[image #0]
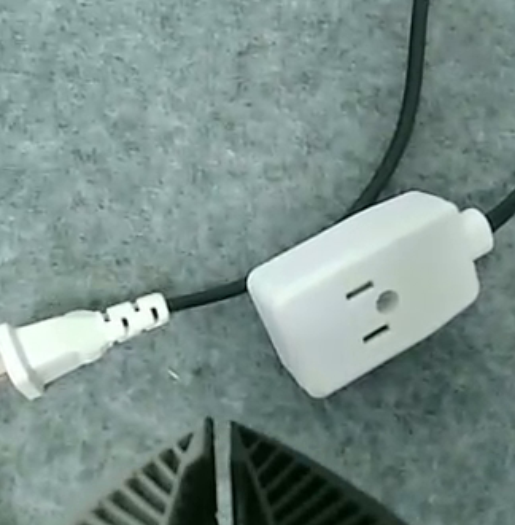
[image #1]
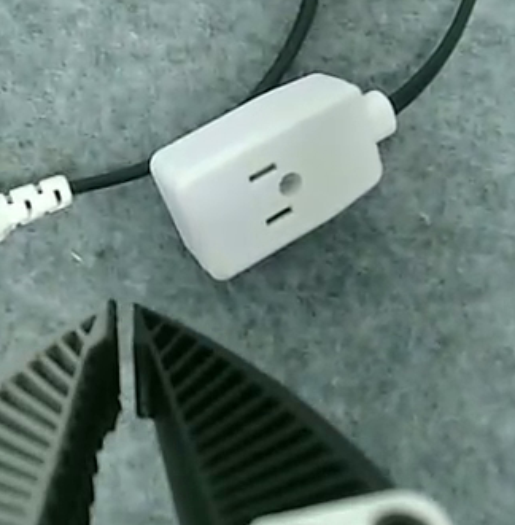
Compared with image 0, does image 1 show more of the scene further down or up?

down

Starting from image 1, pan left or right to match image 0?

left

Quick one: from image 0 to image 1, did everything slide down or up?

up

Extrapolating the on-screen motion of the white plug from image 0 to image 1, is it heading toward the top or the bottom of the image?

the top

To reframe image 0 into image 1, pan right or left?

right

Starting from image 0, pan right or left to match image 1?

right

